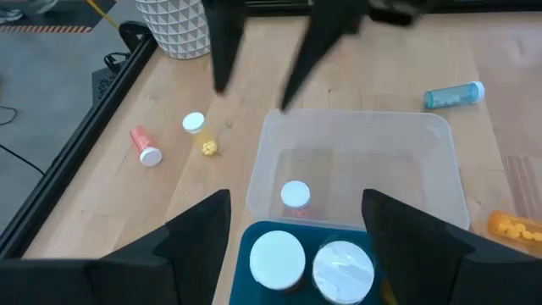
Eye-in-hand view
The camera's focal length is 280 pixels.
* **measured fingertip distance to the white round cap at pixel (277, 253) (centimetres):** 12.5
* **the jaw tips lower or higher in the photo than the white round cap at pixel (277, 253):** higher
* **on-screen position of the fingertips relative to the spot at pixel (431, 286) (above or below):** above
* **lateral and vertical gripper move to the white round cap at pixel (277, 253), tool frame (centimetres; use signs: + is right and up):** [-0.7, -9.3]
